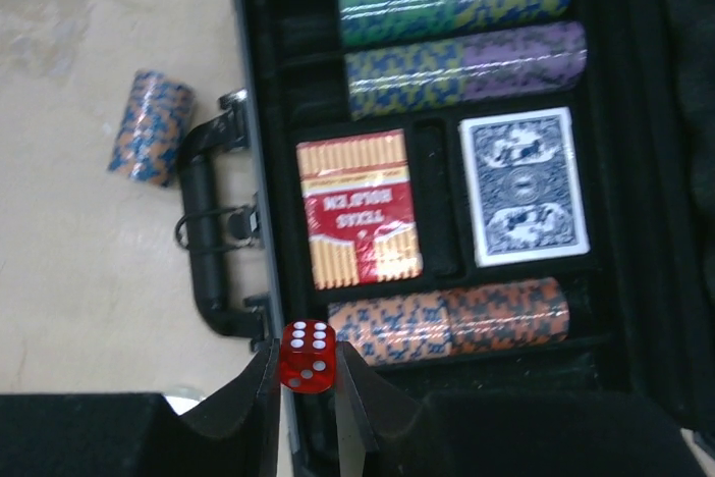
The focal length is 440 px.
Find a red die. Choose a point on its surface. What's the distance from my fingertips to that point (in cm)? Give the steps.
Where the fingertips would meet: pixel (308, 347), depth ≈ 14.6 cm
Red die: pixel (309, 334), depth ≈ 13.4 cm
Forward = object depth - fingertip depth = 13.4 - 14.6 = -1.2 cm
Right of the fingertips ≈ 0.0 cm
Down from the fingertips ≈ -0.7 cm
Total distance = √(forward² + right² + down²) = √((-1.2)² + 0.0² + (-0.7)²) = 1.4 cm
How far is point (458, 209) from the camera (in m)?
0.279
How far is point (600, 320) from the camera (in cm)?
27.2
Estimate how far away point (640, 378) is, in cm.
24.9
